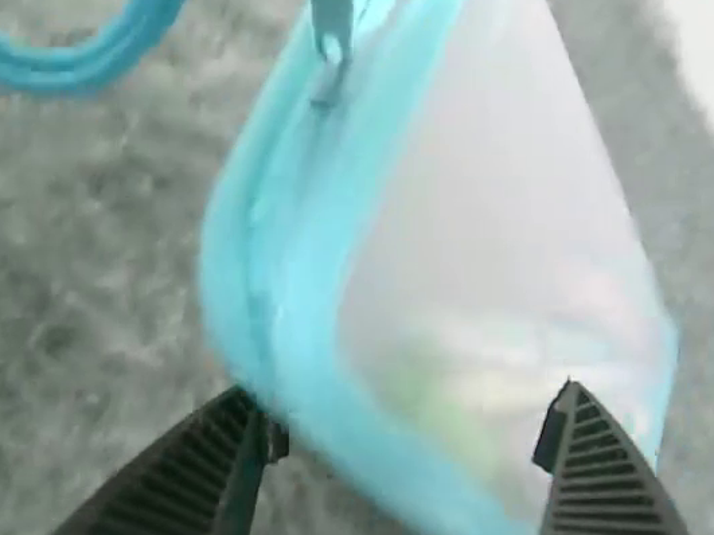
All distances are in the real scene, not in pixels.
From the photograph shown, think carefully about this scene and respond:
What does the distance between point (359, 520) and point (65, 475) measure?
83 mm

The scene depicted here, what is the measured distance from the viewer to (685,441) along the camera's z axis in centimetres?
26.7

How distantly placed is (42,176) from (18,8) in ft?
0.183

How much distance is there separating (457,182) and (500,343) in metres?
0.059

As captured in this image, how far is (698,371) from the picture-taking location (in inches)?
11.46

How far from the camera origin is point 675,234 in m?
0.325

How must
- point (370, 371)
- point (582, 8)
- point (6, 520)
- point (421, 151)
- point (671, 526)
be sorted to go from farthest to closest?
point (582, 8) → point (421, 151) → point (370, 371) → point (6, 520) → point (671, 526)

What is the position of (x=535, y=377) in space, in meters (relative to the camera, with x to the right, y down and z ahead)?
(0.061, 0.038, 0.208)

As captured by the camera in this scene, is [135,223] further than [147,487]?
Yes

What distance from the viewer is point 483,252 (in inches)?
8.43

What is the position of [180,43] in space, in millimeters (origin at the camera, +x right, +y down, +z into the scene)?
(-59, -75, 206)

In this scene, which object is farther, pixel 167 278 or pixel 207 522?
pixel 167 278

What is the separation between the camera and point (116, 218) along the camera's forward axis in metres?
0.175

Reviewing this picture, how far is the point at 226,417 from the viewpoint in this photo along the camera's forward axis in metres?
0.110

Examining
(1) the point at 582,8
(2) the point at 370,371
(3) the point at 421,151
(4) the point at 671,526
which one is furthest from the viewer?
(1) the point at 582,8

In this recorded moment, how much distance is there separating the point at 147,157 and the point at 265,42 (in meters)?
0.069

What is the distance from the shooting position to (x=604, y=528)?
3.37 inches

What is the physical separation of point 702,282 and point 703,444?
8.9cm

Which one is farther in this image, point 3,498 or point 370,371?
point 370,371

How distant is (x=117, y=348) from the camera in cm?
16.2

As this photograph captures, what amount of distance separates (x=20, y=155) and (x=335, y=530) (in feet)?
0.455

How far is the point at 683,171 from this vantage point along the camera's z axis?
351mm

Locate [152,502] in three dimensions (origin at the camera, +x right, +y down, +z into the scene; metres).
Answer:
(-0.030, 0.034, 0.088)
